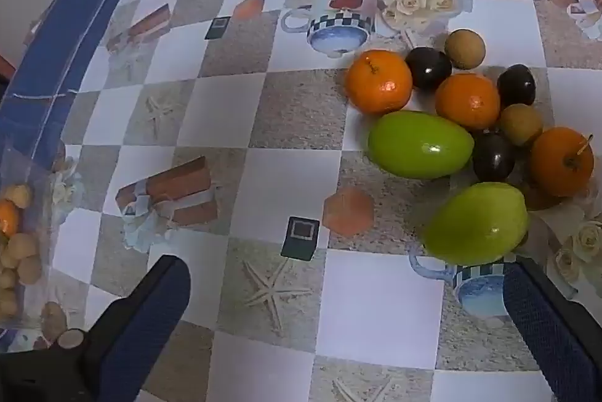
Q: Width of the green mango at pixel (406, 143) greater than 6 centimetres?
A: nope
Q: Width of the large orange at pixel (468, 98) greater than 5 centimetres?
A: nope
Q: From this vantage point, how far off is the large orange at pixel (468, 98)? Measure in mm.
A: Somewhere near 194 millimetres.
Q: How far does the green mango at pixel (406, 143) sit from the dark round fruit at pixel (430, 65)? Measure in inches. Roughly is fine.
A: My estimate is 2 inches.
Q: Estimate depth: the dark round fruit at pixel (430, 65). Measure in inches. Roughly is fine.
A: Its depth is about 9 inches.
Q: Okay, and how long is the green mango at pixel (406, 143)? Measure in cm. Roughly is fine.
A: I'd put the green mango at pixel (406, 143) at 5 centimetres.
